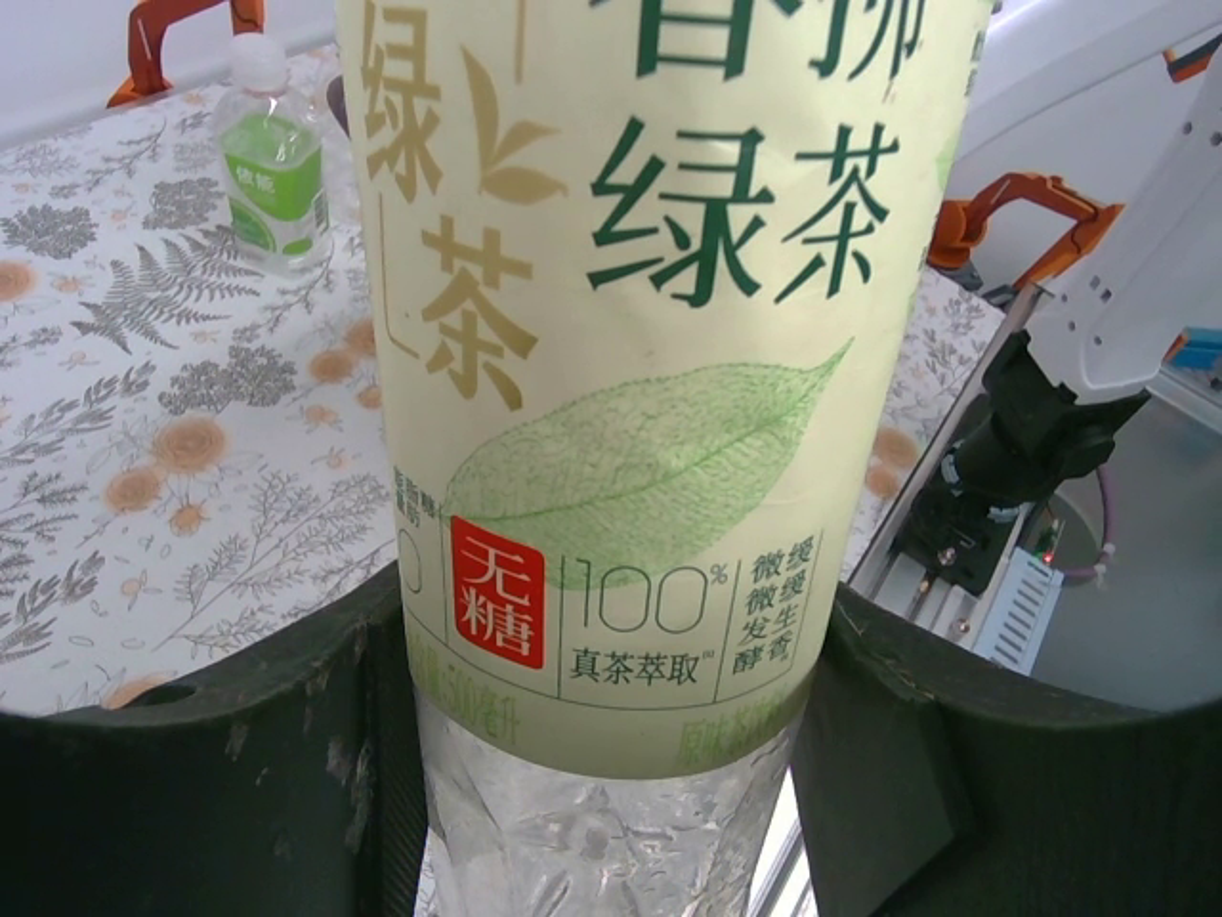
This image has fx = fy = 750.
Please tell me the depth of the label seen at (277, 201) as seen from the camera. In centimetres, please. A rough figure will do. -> About 51 centimetres.
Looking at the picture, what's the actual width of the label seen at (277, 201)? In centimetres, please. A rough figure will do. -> About 6 centimetres.
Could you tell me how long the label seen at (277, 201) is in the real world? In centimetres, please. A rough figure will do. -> About 10 centimetres.
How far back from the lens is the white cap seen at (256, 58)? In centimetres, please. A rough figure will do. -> About 45 centimetres.
